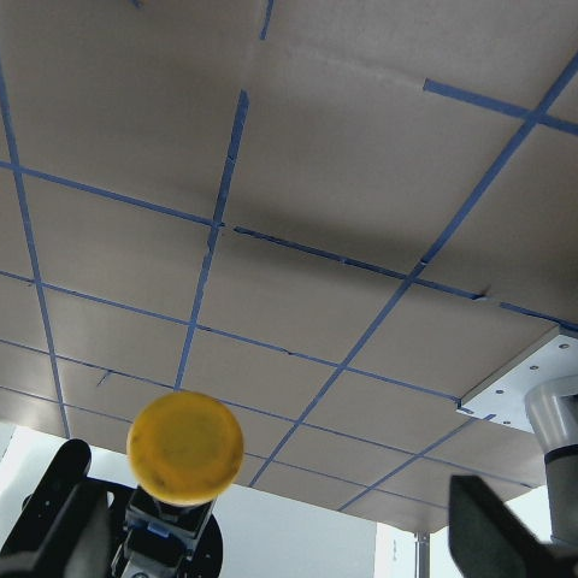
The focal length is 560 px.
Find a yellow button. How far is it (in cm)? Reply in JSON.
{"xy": [184, 440], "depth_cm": 18.3}
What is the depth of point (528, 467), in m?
1.019
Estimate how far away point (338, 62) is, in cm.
46.5
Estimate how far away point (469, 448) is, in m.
1.000
